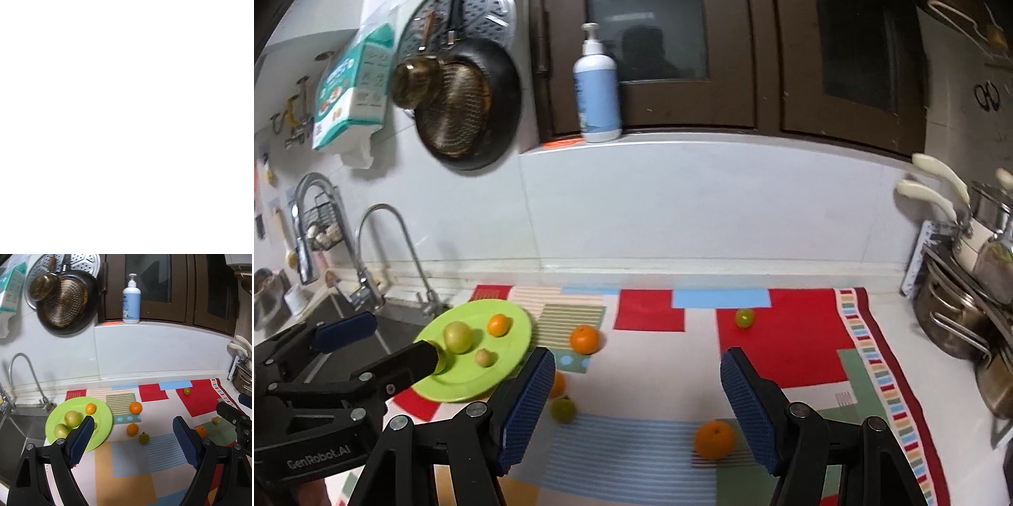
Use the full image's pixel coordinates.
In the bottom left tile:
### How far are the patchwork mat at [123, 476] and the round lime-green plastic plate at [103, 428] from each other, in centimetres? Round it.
14cm

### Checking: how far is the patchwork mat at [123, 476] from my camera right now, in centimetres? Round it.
20cm

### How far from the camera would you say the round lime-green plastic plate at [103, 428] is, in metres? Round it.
0.30m

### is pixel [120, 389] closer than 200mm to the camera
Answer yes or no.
no

